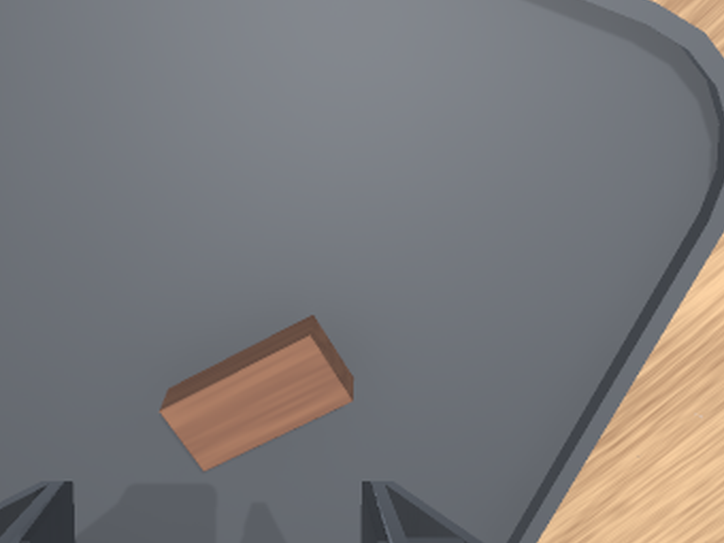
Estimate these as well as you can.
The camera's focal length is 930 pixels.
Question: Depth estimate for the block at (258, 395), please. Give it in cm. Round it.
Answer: 34cm.

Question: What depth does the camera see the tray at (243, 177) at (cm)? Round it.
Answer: 33cm.

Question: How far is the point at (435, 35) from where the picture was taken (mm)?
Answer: 307mm.

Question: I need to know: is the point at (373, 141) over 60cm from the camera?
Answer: No.

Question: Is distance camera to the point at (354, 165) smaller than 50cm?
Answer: Yes.

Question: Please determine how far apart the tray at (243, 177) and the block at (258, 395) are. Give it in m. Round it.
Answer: 0.08m.

